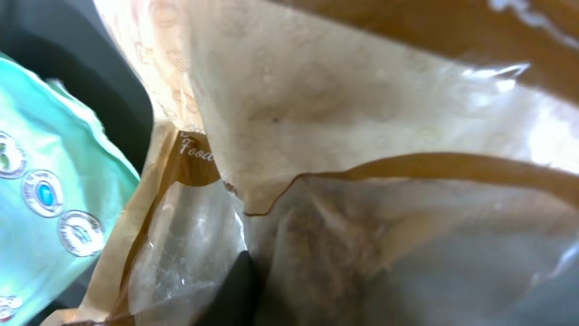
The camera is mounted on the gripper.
**Question:** Given 4 cm, is pixel (261, 296) nearer the camera than that?
A: No B: Yes
**Answer:** A: No

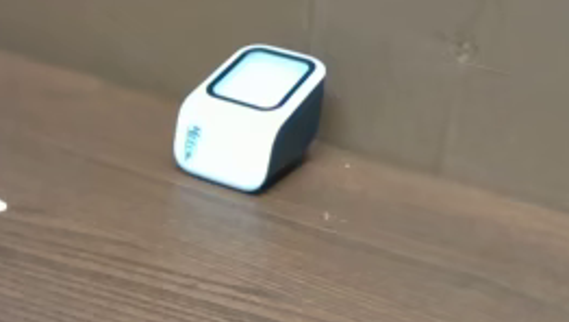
**Question:** Given 32 cm, is pixel (459, 31) nearer the camera than that?
A: Yes B: No
**Answer:** B: No

